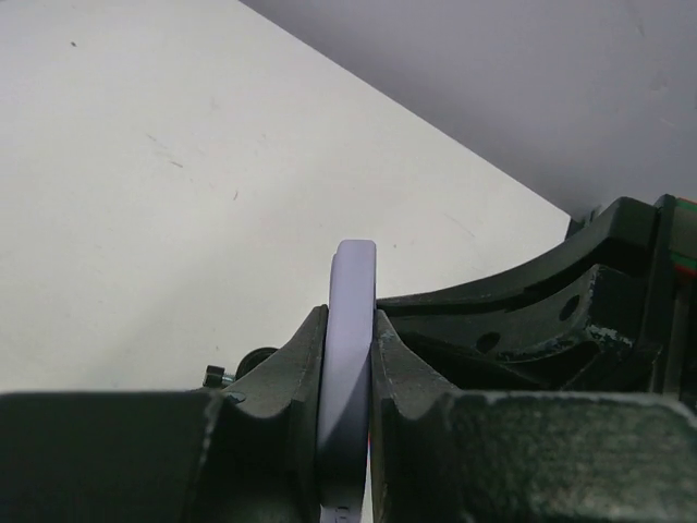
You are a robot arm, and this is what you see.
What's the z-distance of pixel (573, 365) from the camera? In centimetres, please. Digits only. 12.5
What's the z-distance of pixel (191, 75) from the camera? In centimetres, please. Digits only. 46.5
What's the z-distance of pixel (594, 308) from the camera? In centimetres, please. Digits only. 11.8
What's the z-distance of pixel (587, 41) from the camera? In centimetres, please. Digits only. 49.6
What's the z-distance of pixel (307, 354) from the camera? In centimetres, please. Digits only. 10.1
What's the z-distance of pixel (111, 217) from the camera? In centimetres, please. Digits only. 36.4
